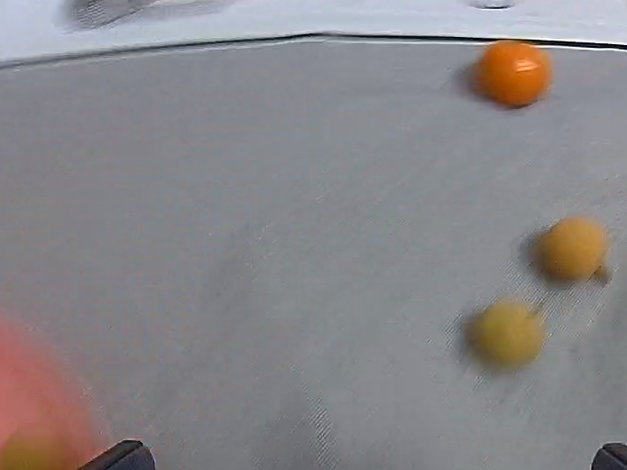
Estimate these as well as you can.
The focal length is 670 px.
The gripper's maximum opening is 6 cm. Is the fruit at 512,76 too wide to go between the fingers? (Y/N)
N
Does the fruit at 512,76 have to move left or right to be centred horizontally in the picture?
left
